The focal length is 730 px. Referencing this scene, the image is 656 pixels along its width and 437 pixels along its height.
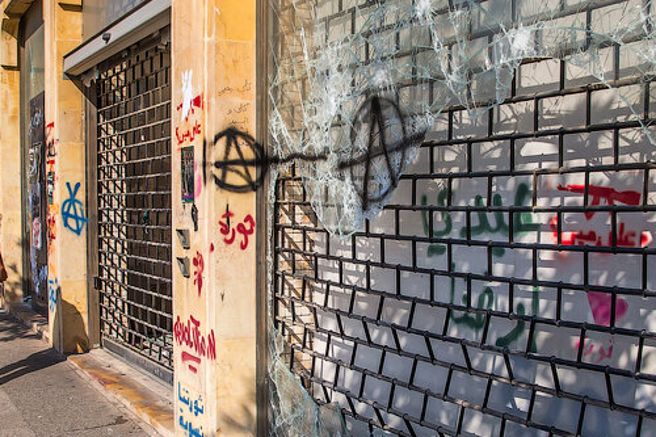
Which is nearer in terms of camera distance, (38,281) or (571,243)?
(571,243)

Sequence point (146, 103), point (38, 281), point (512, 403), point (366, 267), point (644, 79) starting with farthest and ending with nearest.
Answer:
point (38, 281) > point (146, 103) > point (366, 267) > point (512, 403) > point (644, 79)

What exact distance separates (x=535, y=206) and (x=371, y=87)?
132cm

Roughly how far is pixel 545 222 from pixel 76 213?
6532 millimetres

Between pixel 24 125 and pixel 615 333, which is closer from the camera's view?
pixel 615 333

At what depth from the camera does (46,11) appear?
9.10m

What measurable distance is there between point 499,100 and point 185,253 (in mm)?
2600

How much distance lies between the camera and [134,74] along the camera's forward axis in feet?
24.4

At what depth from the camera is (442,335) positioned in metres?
3.66

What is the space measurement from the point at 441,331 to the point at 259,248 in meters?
1.56

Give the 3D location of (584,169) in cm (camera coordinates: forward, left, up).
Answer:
(294, -103, 19)

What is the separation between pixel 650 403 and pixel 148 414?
4008 mm

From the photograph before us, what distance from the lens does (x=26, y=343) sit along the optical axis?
357 inches

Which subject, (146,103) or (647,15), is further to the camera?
(146,103)

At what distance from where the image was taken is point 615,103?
3000 mm

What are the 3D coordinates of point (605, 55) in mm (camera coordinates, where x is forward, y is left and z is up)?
(3033, -1140, 663)

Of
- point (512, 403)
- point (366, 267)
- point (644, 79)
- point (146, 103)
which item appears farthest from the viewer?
point (146, 103)

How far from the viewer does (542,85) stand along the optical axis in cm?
332

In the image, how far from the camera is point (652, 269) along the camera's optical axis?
285 centimetres

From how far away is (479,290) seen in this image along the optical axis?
3554mm

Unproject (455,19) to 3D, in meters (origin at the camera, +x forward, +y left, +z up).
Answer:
(3.68, -0.63, 0.98)

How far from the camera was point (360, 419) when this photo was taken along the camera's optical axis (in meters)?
4.18

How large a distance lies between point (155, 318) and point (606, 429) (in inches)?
210
